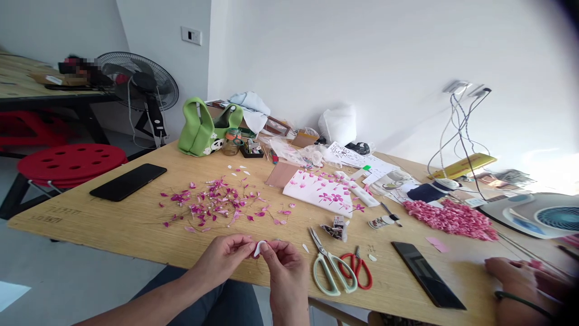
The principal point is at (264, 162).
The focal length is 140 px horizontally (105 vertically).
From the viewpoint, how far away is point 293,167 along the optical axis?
1.559ft

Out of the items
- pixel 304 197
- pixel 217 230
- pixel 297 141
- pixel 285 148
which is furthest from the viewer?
pixel 297 141

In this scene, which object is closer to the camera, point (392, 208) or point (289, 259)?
point (289, 259)

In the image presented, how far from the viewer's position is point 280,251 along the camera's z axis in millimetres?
269

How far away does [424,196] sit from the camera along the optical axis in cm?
70.6

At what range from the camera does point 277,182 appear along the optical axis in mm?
533

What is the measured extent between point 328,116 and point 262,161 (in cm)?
77.3

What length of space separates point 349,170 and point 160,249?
94.8 centimetres

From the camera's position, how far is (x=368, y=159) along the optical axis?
1052 millimetres

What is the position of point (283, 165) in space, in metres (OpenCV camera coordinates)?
(0.064, 0.012, 0.470)

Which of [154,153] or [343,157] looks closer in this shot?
[154,153]

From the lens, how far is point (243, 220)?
39.7cm

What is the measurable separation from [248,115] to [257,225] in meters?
0.640

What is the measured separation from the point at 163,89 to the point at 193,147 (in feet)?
2.567

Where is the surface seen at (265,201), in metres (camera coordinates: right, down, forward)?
(0.004, 0.175, 0.476)

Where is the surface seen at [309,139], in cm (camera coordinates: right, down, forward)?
(29.5, -19.4, 91.8)

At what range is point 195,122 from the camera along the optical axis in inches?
19.26

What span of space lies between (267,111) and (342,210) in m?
0.754

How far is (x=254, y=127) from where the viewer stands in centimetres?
74.5

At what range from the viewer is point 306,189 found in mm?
525

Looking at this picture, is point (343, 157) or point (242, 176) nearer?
point (242, 176)

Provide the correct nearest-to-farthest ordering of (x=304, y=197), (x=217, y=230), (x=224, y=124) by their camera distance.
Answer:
(x=217, y=230)
(x=304, y=197)
(x=224, y=124)

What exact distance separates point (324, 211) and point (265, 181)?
0.253 metres
